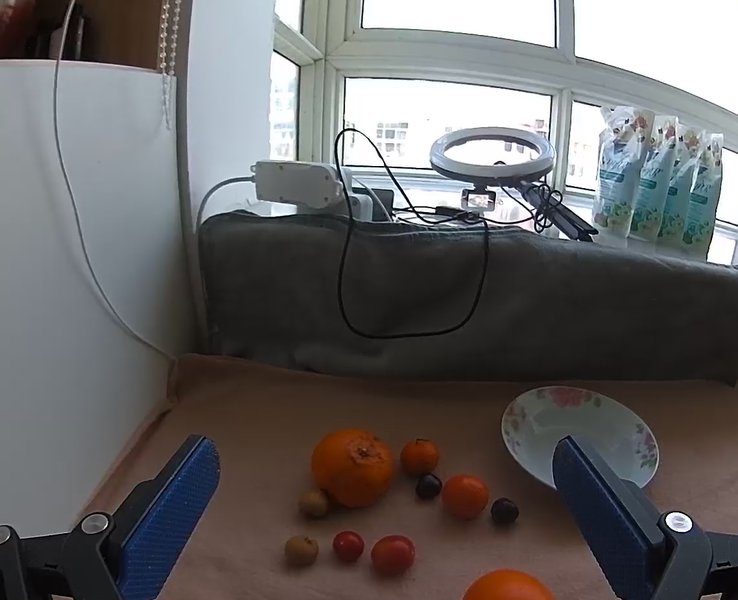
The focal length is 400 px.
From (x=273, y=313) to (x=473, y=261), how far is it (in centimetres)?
24.5

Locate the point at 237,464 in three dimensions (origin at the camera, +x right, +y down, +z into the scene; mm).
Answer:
(-133, 162, 356)

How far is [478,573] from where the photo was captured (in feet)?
0.809

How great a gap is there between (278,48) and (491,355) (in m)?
0.820

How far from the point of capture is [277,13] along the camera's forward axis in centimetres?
61.1

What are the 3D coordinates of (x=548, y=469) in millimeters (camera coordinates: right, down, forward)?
(176, 166, 337)

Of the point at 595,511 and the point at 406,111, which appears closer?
the point at 595,511

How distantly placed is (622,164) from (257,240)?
1.857 feet

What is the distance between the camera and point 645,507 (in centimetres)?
6.2

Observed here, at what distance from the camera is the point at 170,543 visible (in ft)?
0.238

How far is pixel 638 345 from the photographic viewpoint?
0.437 meters

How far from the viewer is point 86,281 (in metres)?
0.292

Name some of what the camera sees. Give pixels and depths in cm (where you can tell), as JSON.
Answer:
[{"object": "white wall", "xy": [6, 279]}, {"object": "ring light", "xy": [492, 153]}, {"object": "floral plate", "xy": [536, 422], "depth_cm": 39.8}, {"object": "grey blanket", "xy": [524, 299], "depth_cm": 42.0}, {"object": "power strip", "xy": [297, 183], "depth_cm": 44.6}]

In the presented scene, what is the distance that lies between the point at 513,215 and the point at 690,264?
0.282m

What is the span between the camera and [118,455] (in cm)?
32.9

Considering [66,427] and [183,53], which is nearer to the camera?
[66,427]

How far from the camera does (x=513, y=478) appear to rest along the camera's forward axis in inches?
13.43

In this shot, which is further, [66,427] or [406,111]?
[406,111]
